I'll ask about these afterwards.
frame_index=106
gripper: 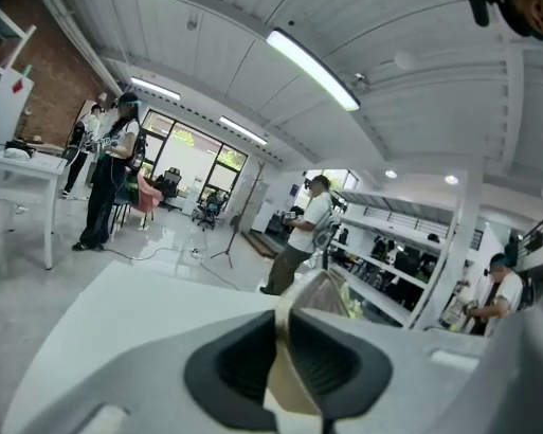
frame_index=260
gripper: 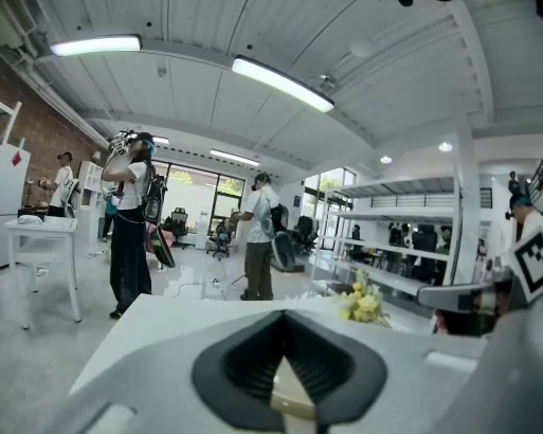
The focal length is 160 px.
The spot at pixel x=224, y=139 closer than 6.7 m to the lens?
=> Yes.
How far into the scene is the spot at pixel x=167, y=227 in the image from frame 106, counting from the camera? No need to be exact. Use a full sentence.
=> The camera sees the spot at pixel x=167, y=227 in the image from frame 106 at a depth of 2.6 m.
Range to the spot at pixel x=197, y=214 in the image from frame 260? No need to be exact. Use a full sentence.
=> The range from the camera to the spot at pixel x=197, y=214 in the image from frame 260 is 4.3 m.
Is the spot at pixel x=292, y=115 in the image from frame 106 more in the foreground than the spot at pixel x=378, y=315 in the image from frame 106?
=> No.
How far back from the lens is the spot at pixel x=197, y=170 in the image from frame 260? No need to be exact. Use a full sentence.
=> Looking through the camera, the spot at pixel x=197, y=170 in the image from frame 260 is about 4.3 m away.
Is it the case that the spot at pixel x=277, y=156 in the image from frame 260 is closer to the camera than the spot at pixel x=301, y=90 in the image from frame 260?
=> No.
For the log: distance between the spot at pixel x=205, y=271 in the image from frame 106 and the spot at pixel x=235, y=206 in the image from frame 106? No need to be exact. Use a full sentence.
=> Going straight from the spot at pixel x=205, y=271 in the image from frame 106 to the spot at pixel x=235, y=206 in the image from frame 106 covers 2.7 m.
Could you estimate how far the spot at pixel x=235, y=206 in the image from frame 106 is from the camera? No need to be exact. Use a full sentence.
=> In camera coordinates, the spot at pixel x=235, y=206 in the image from frame 106 has a depth of 4.4 m.
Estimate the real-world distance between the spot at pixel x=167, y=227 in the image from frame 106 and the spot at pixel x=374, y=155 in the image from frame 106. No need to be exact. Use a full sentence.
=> The spot at pixel x=167, y=227 in the image from frame 106 and the spot at pixel x=374, y=155 in the image from frame 106 sit about 4.0 m from each other.
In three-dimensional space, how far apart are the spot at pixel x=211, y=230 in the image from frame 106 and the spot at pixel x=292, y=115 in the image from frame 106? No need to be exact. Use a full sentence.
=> The direct distance between the spot at pixel x=211, y=230 in the image from frame 106 and the spot at pixel x=292, y=115 in the image from frame 106 works out to 2.9 m.
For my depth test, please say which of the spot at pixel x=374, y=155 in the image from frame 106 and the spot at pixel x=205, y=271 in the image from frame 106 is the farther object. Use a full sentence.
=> Of the spot at pixel x=374, y=155 in the image from frame 106 and the spot at pixel x=205, y=271 in the image from frame 106, the more remote from the camera is the spot at pixel x=374, y=155 in the image from frame 106.
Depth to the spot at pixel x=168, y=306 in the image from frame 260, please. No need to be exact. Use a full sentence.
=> The distance between the lens and the spot at pixel x=168, y=306 in the image from frame 260 is 0.4 m.
